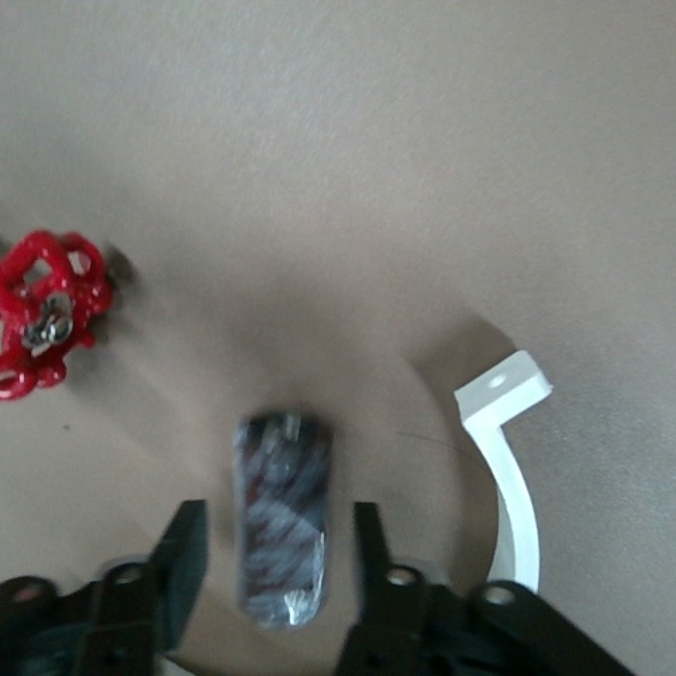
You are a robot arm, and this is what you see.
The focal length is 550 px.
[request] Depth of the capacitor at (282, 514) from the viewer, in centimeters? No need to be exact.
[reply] 17 centimeters.
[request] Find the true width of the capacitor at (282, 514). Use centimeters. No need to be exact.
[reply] 3 centimeters.
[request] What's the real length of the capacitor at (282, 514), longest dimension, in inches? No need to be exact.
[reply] 3 inches.
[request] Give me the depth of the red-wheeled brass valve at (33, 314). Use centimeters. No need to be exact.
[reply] 14 centimeters.
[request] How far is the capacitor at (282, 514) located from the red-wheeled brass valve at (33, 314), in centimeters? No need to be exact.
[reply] 9 centimeters.
